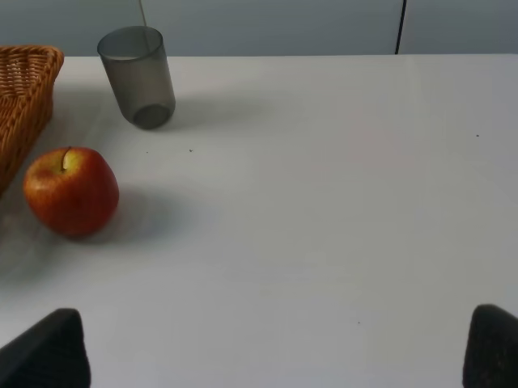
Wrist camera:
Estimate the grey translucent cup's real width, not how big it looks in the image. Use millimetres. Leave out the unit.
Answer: 64
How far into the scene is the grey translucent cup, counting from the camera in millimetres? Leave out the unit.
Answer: 522
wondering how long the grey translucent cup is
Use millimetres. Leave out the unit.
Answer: 112
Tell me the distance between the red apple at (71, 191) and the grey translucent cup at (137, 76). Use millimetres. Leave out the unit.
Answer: 159
